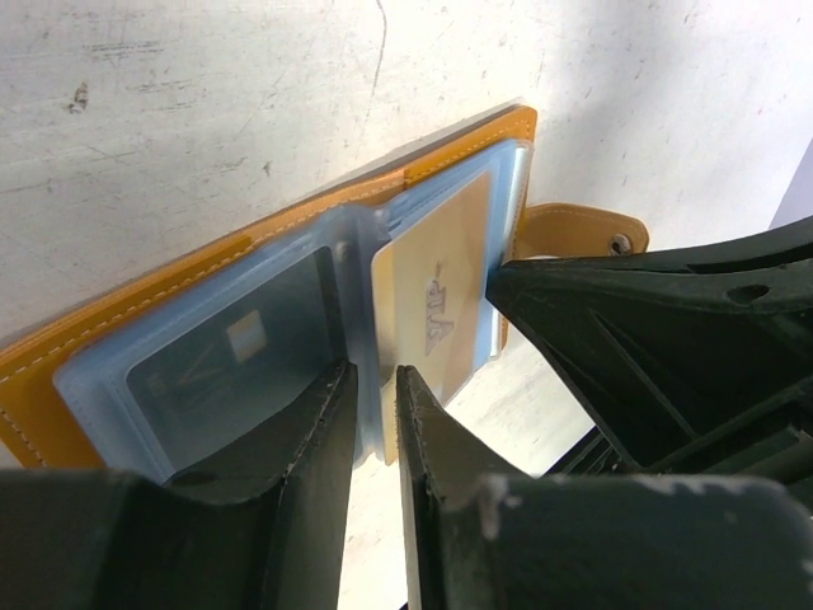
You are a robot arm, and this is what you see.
When shrinking the frame from the right edge only, which survives the crop longest, the gold credit card @ (428,267) or the short tan strap @ (565,229)?
=> the gold credit card
If the camera were centred on the short tan strap @ (565,229) and should pan to centre the gold credit card @ (428,267), which pan direction would be an error, left or right?
=> right
